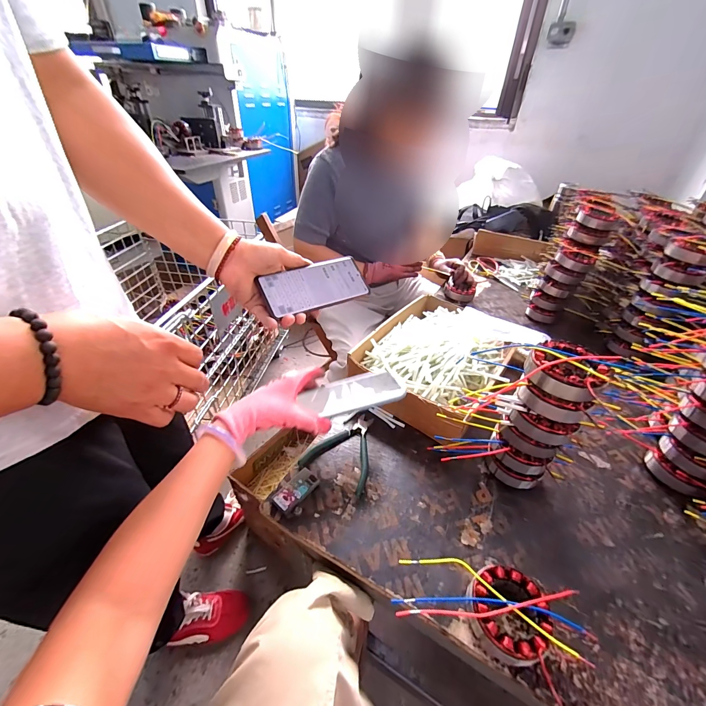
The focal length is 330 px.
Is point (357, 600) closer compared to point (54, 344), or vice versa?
point (54, 344)

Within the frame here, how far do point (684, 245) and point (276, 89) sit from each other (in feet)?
6.47

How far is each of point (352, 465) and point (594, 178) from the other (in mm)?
1962

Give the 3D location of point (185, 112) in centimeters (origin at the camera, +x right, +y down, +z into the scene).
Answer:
(-76.5, -109.8, 151.4)

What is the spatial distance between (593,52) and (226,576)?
2.35 metres

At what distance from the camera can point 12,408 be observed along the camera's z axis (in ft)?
0.72

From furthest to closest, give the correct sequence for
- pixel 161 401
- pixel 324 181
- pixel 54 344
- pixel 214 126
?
pixel 214 126, pixel 324 181, pixel 161 401, pixel 54 344

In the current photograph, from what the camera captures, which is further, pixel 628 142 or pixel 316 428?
pixel 628 142

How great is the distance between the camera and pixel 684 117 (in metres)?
1.39

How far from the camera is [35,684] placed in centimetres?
21.6

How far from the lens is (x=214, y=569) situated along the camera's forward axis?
93.7cm

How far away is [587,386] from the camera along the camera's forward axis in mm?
371

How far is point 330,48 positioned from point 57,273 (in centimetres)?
228.4

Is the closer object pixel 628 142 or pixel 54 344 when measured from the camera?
pixel 54 344

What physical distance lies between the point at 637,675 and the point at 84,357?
619mm

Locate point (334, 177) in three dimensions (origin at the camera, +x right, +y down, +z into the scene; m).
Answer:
(-0.050, -0.472, 0.893)

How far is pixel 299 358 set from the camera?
160.8 cm

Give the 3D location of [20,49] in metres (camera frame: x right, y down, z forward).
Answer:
(-0.267, -0.244, 0.267)

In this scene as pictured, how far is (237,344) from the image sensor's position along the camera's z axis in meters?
1.13

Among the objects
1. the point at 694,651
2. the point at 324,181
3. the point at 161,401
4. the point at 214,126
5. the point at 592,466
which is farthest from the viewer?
the point at 214,126

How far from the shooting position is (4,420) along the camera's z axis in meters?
0.24

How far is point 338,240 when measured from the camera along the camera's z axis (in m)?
1.00

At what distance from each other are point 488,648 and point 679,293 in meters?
0.62
